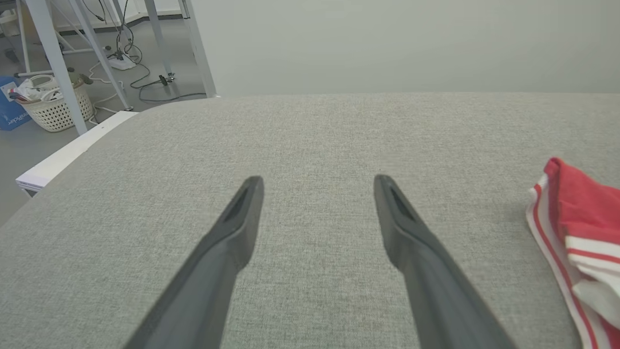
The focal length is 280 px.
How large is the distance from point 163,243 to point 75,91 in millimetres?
1306

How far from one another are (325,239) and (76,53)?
283.9cm

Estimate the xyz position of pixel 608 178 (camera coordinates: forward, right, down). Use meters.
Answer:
(0.226, 0.251, 0.004)

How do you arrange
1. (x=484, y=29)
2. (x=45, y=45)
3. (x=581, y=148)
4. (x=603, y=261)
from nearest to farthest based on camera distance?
1. (x=603, y=261)
2. (x=581, y=148)
3. (x=484, y=29)
4. (x=45, y=45)

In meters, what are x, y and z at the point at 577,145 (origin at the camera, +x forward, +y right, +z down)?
(0.263, 0.260, -0.028)

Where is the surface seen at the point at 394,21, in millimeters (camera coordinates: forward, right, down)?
(526, 163, -296)

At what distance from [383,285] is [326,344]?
49 millimetres

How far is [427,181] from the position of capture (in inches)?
9.33

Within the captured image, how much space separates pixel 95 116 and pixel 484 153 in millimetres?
1481

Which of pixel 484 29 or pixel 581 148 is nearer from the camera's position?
pixel 581 148

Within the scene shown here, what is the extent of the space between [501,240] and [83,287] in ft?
0.965

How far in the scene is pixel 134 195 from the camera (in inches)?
10.19

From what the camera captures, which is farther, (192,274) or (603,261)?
(603,261)

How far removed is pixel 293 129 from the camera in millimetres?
319

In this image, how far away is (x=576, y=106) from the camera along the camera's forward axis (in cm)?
33.4

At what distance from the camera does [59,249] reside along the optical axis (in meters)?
0.219

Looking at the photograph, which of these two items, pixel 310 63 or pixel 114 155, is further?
pixel 310 63

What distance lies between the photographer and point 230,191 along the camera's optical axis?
0.817 ft

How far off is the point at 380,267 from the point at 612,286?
12.4cm

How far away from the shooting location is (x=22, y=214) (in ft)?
0.880

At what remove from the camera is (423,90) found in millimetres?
608

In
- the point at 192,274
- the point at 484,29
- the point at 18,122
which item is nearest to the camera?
the point at 192,274

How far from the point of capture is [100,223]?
23.6 cm
